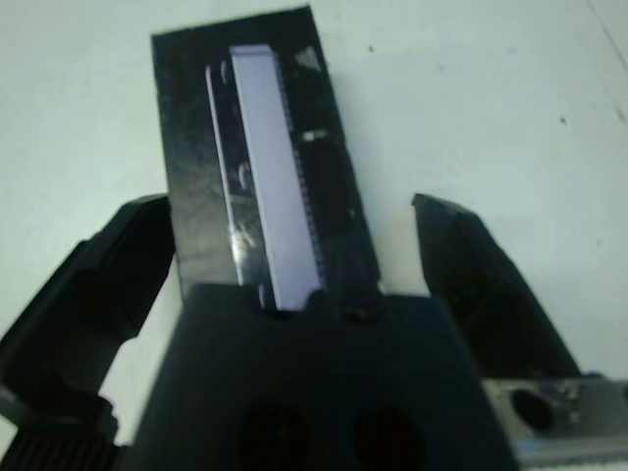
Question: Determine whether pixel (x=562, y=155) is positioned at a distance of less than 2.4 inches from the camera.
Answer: No

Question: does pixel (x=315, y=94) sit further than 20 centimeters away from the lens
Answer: No

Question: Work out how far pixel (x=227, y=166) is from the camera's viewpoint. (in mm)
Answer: 86 millimeters

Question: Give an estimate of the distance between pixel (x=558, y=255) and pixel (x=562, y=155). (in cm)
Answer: 4.2 centimeters

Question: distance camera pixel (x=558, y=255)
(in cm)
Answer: 11.0 centimeters

